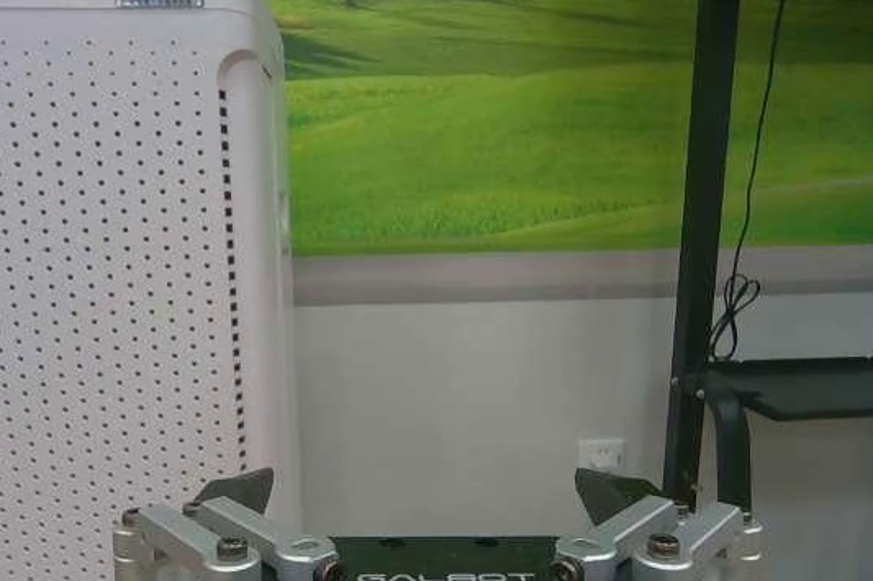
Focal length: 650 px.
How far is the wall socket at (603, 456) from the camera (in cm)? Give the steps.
Actual size ≈ 7.9 cm
Edge pixels: (578, 456), (623, 456)
Apparent size = 623 − 578 = 45 px
Distance = focal length × actual size ÷ apparent size = 650 × 7.9 ÷ 45 = 114.1 cm
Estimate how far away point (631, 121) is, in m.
1.043
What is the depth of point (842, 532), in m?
1.209
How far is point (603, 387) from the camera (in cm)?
113.2
